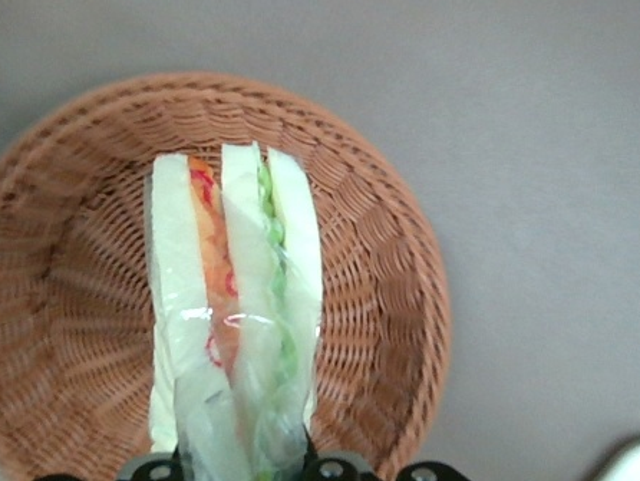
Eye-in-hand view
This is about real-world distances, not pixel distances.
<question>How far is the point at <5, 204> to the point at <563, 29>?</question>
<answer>348 millimetres</answer>
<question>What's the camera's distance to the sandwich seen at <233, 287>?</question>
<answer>135 millimetres</answer>
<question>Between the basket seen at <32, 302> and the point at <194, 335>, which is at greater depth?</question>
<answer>the basket seen at <32, 302></answer>
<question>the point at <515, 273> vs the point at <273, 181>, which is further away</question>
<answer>the point at <515, 273></answer>
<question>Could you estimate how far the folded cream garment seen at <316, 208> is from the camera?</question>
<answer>This photo doesn't show any folded cream garment.</answer>
